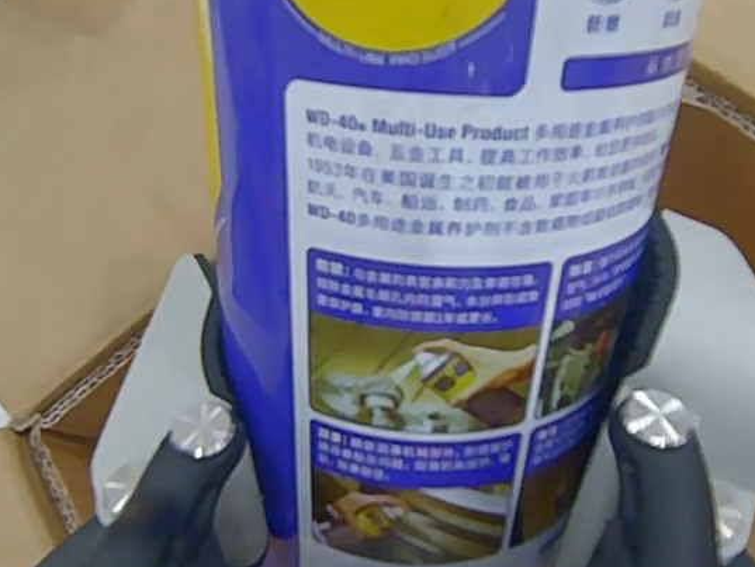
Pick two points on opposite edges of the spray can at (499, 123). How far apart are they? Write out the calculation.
Physical size ≈ 5.4 cm
Edge pixels: (214, 123), (672, 123)
Size in the image = 672 - 214 = 458 px
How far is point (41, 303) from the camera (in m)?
0.218
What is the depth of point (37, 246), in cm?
22.0
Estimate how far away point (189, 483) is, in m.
0.085
